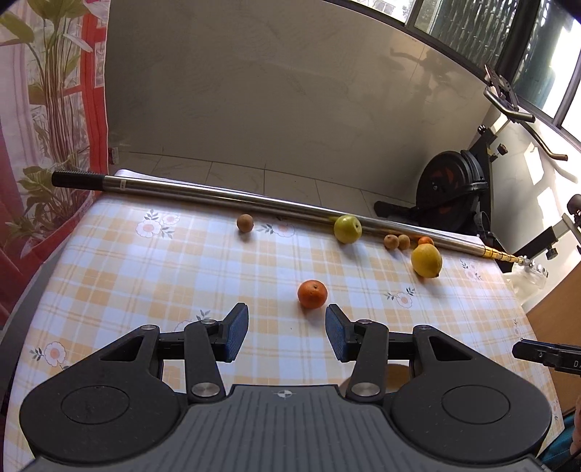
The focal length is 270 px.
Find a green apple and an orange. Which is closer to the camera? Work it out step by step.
Green apple: at (348, 230), depth ≈ 43.0 cm
Orange: at (311, 292), depth ≈ 33.0 cm
Depths: 33.0 < 43.0
Closer: orange
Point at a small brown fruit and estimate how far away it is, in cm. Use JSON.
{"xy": [245, 222], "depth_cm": 40.0}
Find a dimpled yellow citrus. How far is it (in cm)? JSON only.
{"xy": [426, 257], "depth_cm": 42.3}
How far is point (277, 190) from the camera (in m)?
1.39
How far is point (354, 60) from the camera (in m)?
1.05
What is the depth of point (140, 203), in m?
0.40
